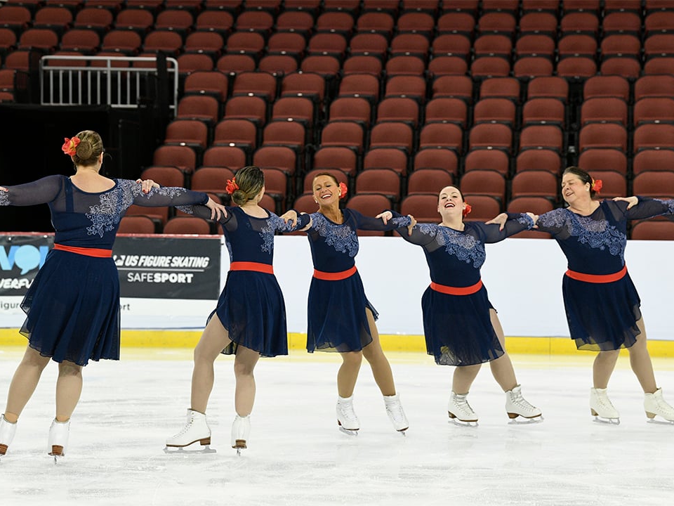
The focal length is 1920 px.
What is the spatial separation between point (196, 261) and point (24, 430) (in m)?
8.29

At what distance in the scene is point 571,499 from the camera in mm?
7195

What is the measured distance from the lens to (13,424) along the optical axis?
27.3 feet

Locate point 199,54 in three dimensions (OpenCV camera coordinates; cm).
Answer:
(-182, -262, 2533)

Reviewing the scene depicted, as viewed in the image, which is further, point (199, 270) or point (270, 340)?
point (199, 270)

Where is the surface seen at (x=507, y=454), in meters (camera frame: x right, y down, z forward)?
(0.80, 0.94, 8.94)

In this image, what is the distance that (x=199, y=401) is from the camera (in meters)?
8.81

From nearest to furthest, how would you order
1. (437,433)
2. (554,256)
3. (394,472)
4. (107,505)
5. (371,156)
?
(107,505) → (394,472) → (437,433) → (554,256) → (371,156)

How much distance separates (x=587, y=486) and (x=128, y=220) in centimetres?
1209

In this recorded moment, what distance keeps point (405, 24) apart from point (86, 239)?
18480 mm

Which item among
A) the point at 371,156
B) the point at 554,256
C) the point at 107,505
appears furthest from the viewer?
the point at 371,156

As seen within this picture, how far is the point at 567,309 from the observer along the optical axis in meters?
11.2

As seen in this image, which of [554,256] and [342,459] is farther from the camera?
[554,256]

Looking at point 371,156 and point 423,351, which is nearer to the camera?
point 423,351

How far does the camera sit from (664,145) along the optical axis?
20.9m

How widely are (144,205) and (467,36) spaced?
17.1 m

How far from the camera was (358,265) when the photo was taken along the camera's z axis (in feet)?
58.5

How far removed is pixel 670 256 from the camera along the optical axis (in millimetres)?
17295

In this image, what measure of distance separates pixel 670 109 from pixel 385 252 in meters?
5.52

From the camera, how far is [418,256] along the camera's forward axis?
1772 cm

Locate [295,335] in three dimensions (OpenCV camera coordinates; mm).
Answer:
(-391, 771, 17953)

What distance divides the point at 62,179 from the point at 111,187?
33cm

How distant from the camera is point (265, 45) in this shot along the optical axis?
2634 centimetres
